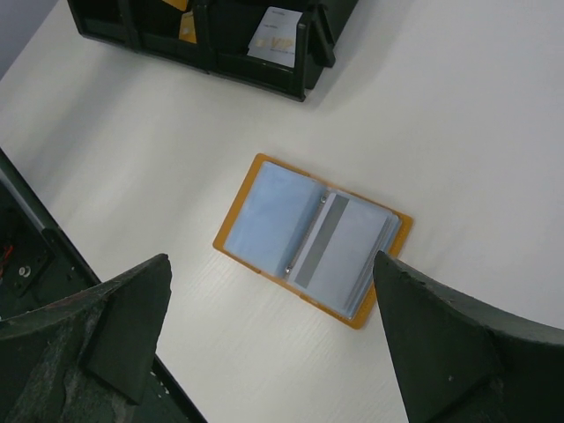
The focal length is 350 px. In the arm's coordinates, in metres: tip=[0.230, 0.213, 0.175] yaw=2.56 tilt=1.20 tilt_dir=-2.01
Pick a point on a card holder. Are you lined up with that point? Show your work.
Card holder: at (308, 233)
Spot straight below the gripper: (338, 290)
Offset right in the picture ~ -0.025 m
Offset up in the picture ~ 0.051 m
Picture right, in the arm's axes = (cos(yaw), sin(yaw)) = (cos(2.56), sin(2.56)) = (-0.836, 0.549)
Picture up, in the arm's axes = (-sin(yaw), cos(yaw)) = (-0.549, -0.836)
Move = offset right * picture right + offset up * picture up = -0.025 * (-0.836, 0.549) + 0.051 * (-0.549, -0.836) = (-0.007, -0.056) m
New position = tip + move = (0.230, 0.213) + (-0.007, -0.056) = (0.223, 0.157) m
Length of the move = sqrt((-0.007)**2 + (-0.056)**2) = 0.056 m
Lined up (within 0.02 m)? 0.056 >= 0.02, so no
